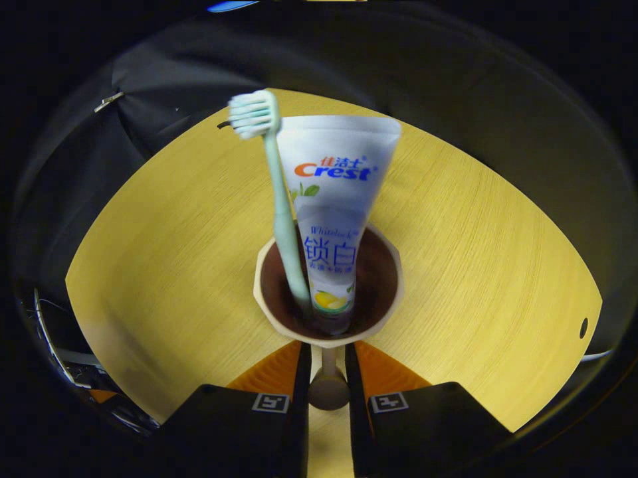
The white toothpaste tube at [341, 192] or the spot at pixel [476, 135], farther from camera?
=> The spot at pixel [476, 135]
The spot at pixel [467, 246] or the spot at pixel [383, 93], farther from camera?
=> The spot at pixel [383, 93]
The spot at pixel [492, 342] or the spot at pixel [299, 87], farther from camera?
=> The spot at pixel [299, 87]
The spot at pixel [200, 234] or the spot at pixel [411, 360], farther from camera?
=> The spot at pixel [200, 234]
What distance is there between the white toothpaste tube at [341, 192] and the spot at pixel [200, 234]?
=> Roughly 26.4 centimetres
Using depth, how far is the spot at pixel [467, 246] from the spot at pixel [476, 135]?
=> Roughly 20.4 centimetres
